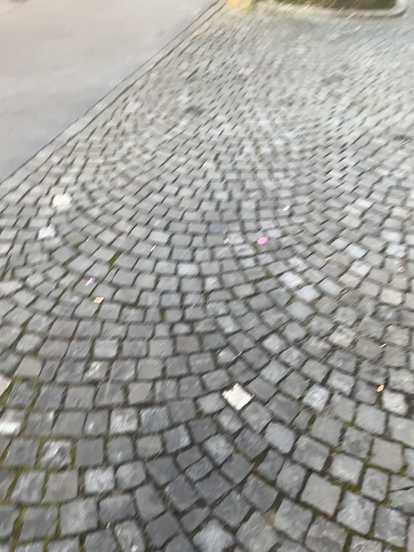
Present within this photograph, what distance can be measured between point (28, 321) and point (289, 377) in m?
1.04

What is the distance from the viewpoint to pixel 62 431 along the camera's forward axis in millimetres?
1476

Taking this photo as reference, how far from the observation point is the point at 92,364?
166cm

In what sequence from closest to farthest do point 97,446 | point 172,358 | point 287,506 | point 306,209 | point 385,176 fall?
point 287,506, point 97,446, point 172,358, point 306,209, point 385,176

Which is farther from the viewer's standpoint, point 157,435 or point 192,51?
point 192,51

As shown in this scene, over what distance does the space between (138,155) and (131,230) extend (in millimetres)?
674

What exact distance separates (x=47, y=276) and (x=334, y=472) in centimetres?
138

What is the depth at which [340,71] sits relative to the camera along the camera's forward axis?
11.8 feet

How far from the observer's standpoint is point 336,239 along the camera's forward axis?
2.14 meters

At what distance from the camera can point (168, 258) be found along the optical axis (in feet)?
6.78

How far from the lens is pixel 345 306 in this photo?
1852 millimetres

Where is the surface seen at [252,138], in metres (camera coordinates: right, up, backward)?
(0.28, 0.81, -2.82)

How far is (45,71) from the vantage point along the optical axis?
3549mm

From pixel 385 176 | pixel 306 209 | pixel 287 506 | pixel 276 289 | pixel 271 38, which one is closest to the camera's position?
pixel 287 506

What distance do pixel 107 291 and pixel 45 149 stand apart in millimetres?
1282

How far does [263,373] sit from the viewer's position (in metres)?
1.62

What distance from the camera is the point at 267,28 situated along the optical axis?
167 inches

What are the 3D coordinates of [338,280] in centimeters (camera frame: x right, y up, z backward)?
(56, -4, -195)

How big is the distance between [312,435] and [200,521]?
0.43 metres

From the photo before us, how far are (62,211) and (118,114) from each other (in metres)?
1.03

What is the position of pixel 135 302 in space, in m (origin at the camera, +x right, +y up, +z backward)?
(-0.29, -0.13, -1.89)

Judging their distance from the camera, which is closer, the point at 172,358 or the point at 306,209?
the point at 172,358

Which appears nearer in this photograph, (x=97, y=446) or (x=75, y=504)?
(x=75, y=504)
